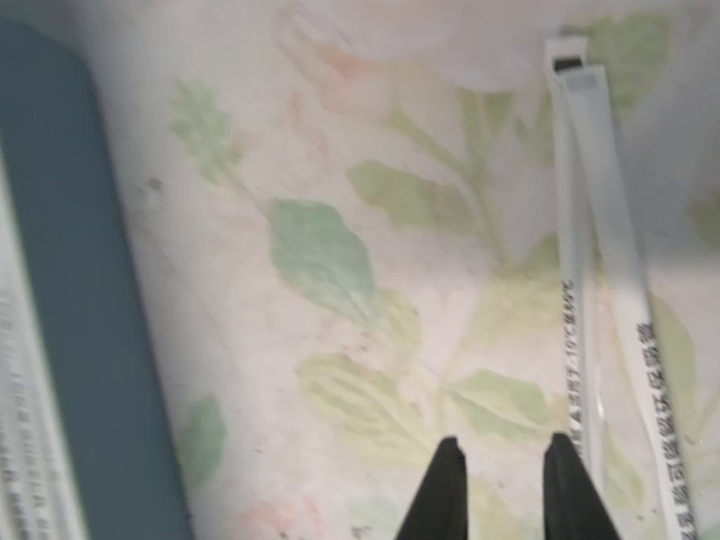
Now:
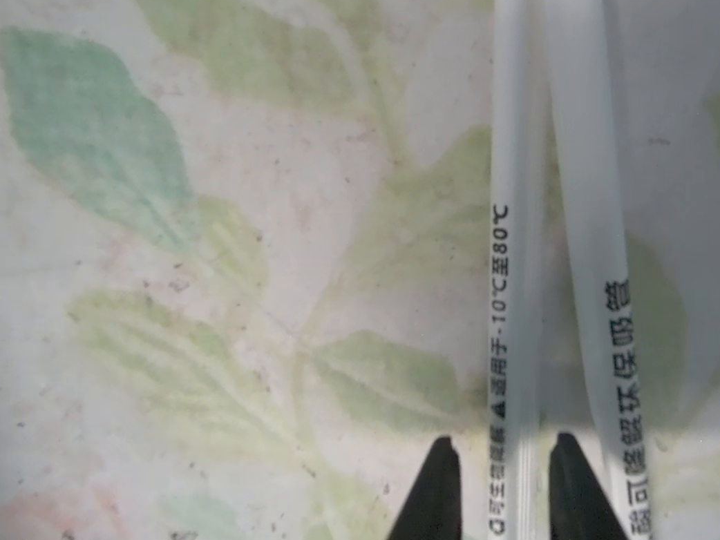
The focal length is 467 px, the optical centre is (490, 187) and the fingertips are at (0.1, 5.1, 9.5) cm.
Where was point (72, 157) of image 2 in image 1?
[305, 270]
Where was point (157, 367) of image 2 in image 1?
[349, 404]
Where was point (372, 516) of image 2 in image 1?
[492, 507]
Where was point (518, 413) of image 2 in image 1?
[590, 418]
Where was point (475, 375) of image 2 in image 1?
[557, 395]
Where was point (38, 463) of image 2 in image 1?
[267, 479]
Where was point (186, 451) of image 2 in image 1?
[365, 464]
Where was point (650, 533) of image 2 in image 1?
[689, 505]
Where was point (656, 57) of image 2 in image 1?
[654, 184]
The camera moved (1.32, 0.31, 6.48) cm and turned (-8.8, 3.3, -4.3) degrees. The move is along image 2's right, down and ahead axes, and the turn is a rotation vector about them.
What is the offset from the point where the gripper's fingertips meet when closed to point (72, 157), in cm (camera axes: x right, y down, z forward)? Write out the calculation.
Match in image 1: (305, 270)
Lens distortion: small
Corrected for the turn = (305, 270) rotated by (8.8, -3.3, 4.3) degrees = (273, 183)
Shift in x = 273 - 72 = 201 px
Pixels from centre = 273 - 490 = -217 px
Depth = (focal length · move right - pixels from centre · move ahead) / shift = (467 · 1.32 - (-217) · 6.48) / 201 = (616.44 - (-1406.16)) / 201 = 2022.6 / 201 = 10.1 cm
Right of the camera = (x - centre x) · depth / focal length = (72 - 490) · 10.1 / 467 = -9.0 cm
Down from the camera = (y - centre y) · depth / focal length = (157 - 187) · 10.1 / 467 = -0.6 cm
Offset = (right, down, depth) - fingertips = (-9.0, -0.6, 10.1) - (0.1, 5.1, 9.5) = (-9.1, -5.7, 0.6) cm
Between the fingers? no
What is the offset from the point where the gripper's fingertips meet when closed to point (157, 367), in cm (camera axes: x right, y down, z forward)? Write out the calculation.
Match in image 1: (349, 404)
Lens distortion: small
Corrected for the turn = (349, 404) rotated by (8.8, -3.3, 4.3) degrees = (315, 314)
Shift in x = 315 - 157 = 158 px
Pixels from centre = 315 - 490 = -175 px
Depth = (focal length · move right - pixels from centre · move ahead) / shift = (467 · 1.32 - (-175) · 6.48) / 158 = (616.44 - (-1134)) / 158 = 1750.44 / 158 = 11.1 cm
Right of the camera ≈ -8.0 cm
Down from the camera ≈ 4.0 cm
Offset = (right, down, depth) - fingertips = (-8.0, 4.0, 11.1) - (0.1, 5.1, 9.5) = (-8.1, -1.1, 1.6) cm
Between the fingers? no
